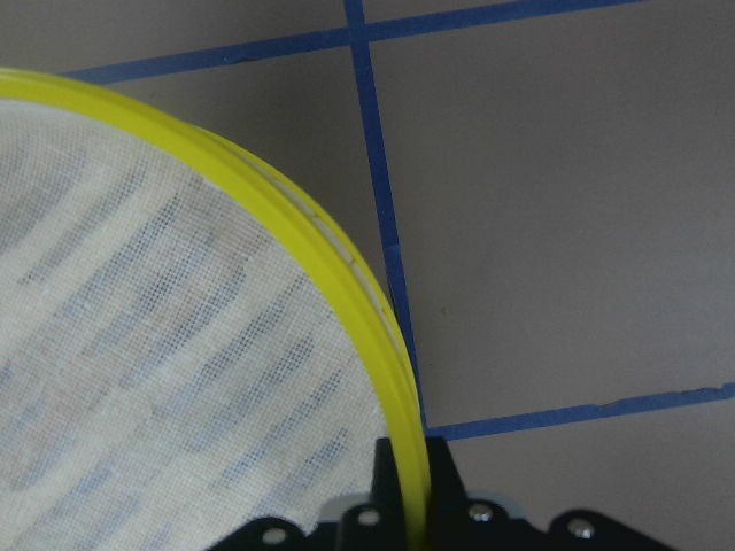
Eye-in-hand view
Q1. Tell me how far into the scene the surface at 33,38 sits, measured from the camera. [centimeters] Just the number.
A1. 29.8

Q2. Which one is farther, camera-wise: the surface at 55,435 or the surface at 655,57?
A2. surface at 655,57

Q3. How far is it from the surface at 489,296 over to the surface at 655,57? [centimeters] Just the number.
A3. 16.5

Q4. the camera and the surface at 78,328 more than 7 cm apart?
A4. yes

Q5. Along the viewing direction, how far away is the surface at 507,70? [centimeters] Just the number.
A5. 30.0

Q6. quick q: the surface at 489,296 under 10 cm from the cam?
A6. no

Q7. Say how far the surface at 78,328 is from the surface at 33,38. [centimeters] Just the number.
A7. 21.1

